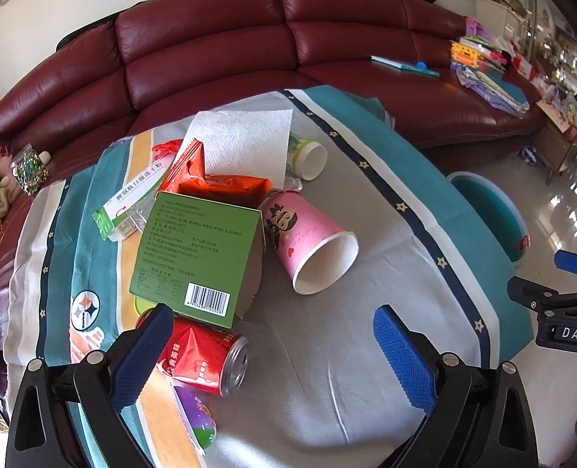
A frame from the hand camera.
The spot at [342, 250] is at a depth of 0.240 meters.
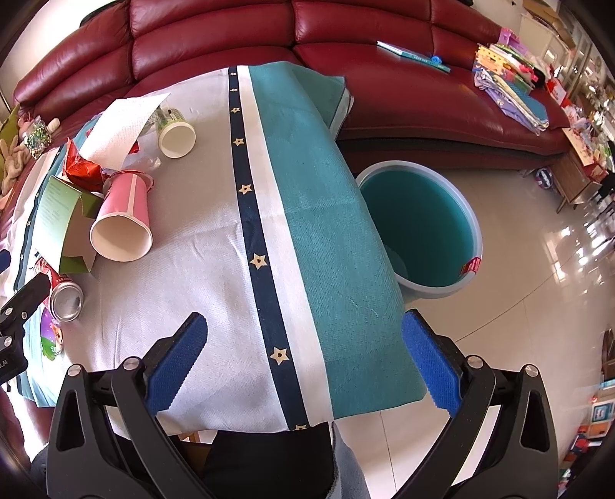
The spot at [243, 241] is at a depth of 0.232 meters.
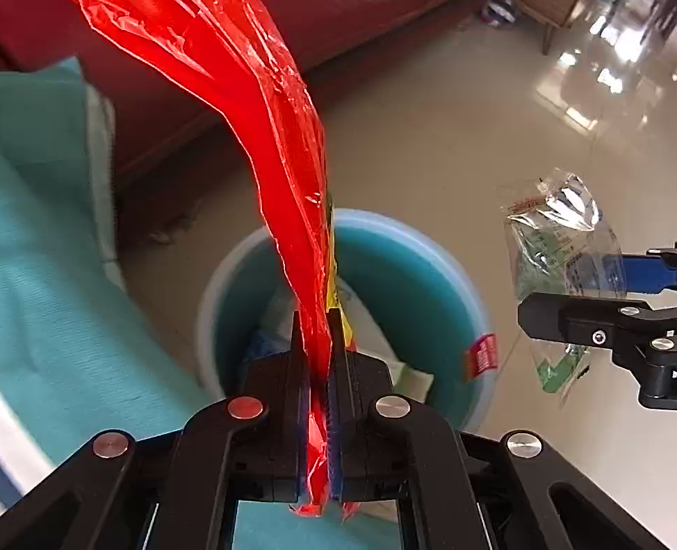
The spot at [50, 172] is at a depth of 0.367 meters.
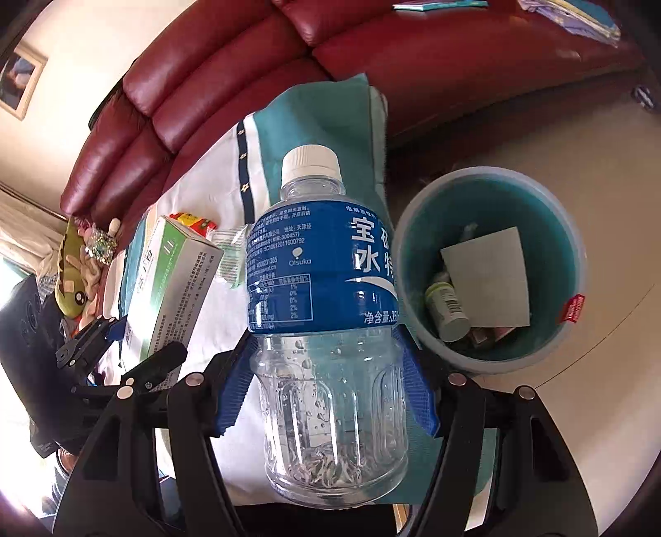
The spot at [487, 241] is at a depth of 0.304 meters.
